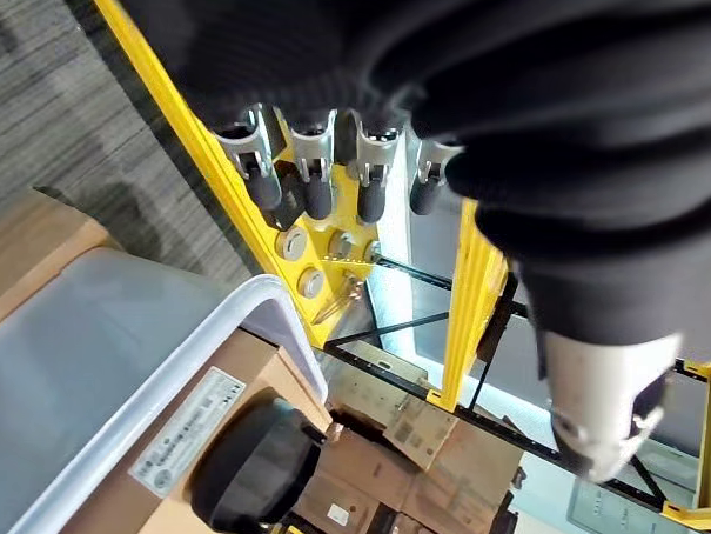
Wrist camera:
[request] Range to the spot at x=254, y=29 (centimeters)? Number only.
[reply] 7
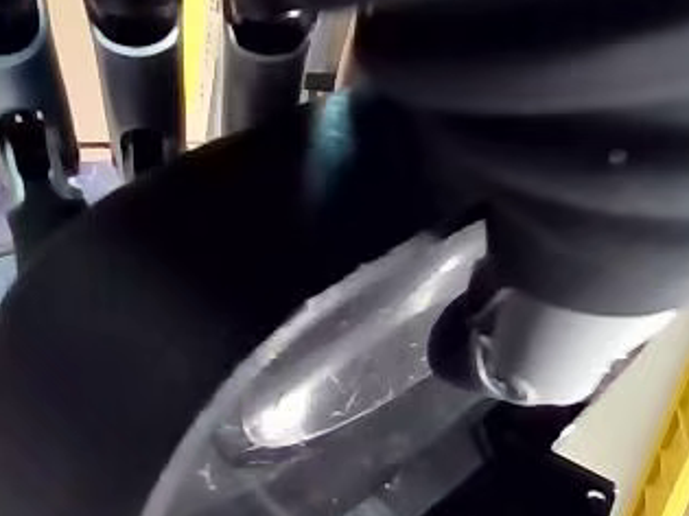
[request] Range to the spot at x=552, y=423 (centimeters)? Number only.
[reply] 31
